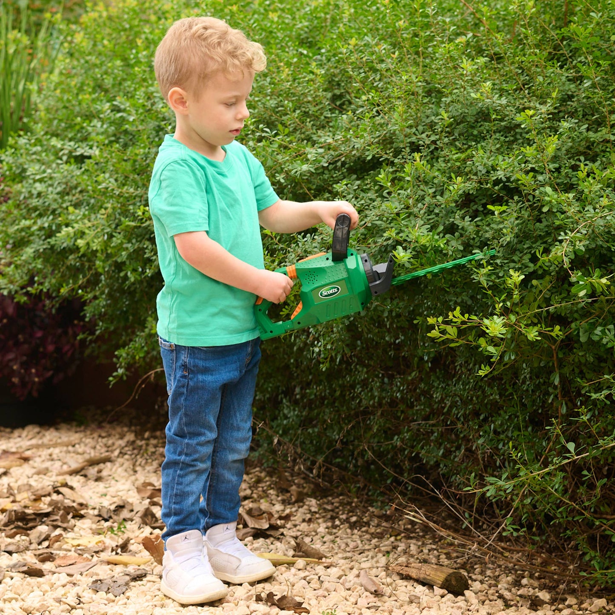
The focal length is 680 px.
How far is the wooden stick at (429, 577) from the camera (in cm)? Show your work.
Edge pixels: (390, 565), (463, 592)
Real size ≈ 25.0 cm
Apparent size = sqrt((463 - 390)^2 + (592 - 565)^2) = 78 px
Distance = focal length * real size / apparent size = 680 * 25.0 / 78 = 217.9 cm
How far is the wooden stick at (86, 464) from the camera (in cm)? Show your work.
Edge pixels: (58, 474), (110, 455)
Real size ≈ 28.3 cm
Apparent size = sqrt((110 - 58)^2 + (474 - 455)^2) = 55 px
Distance = focal length * real size / apparent size = 680 * 28.3 / 55 = 349.9 cm
